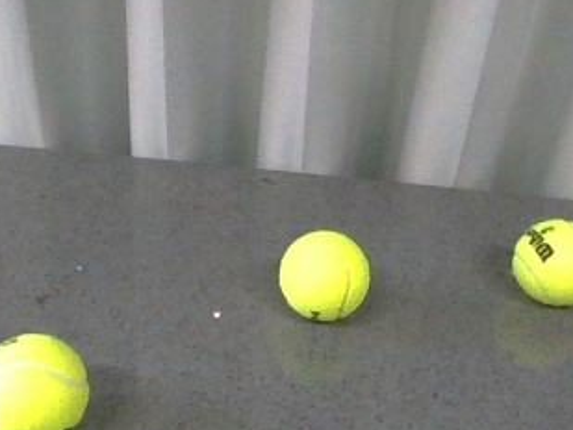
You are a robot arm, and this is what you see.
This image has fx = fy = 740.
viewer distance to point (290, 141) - 0.747 metres
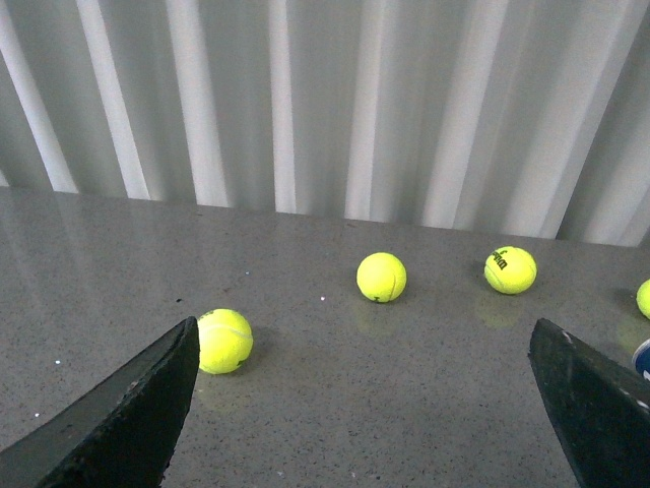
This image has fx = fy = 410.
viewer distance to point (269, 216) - 0.770 metres
